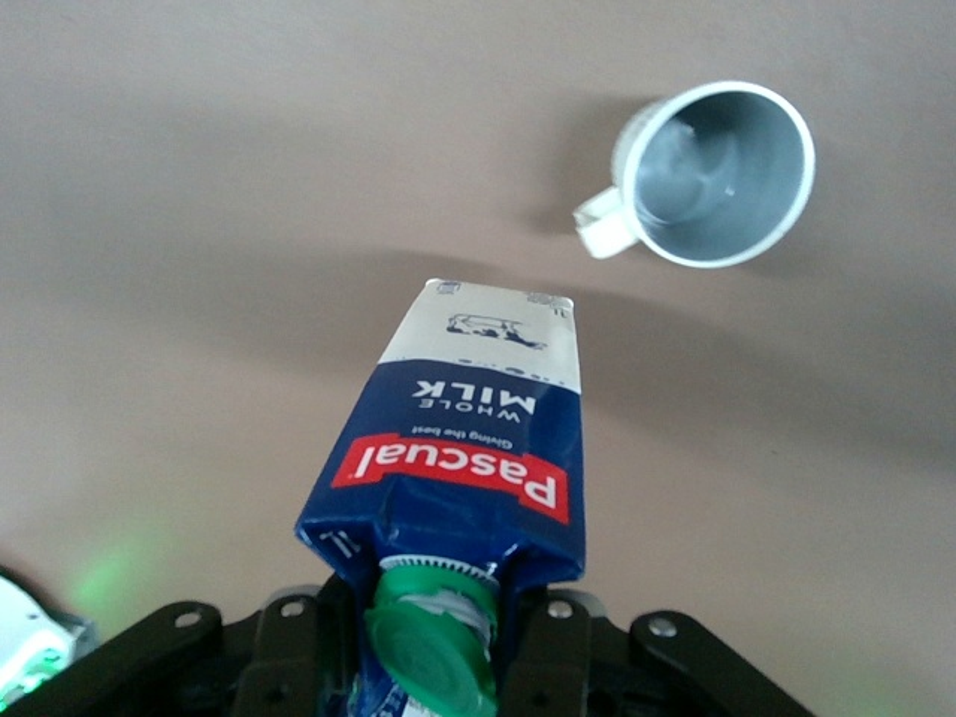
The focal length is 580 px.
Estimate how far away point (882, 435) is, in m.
0.407
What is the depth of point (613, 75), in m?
0.338
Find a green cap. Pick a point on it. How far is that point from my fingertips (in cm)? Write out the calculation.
Where the fingertips would meet: pixel (446, 583), depth ≈ 16.4 cm
Green cap: pixel (436, 657), depth ≈ 11.1 cm
Forward = object depth - fingertip depth = 11.1 - 16.4 = -5.3 cm
Right of the fingertips ≈ 0.2 cm
Down from the fingertips ≈ -0.6 cm
Straight-line distance = √(forward² + right² + down²) = √((-5.3)² + 0.2² + (-0.6)²) = 5.3 cm
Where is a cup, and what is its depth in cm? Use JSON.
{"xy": [711, 163], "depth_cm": 35.0}
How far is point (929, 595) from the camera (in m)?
0.455
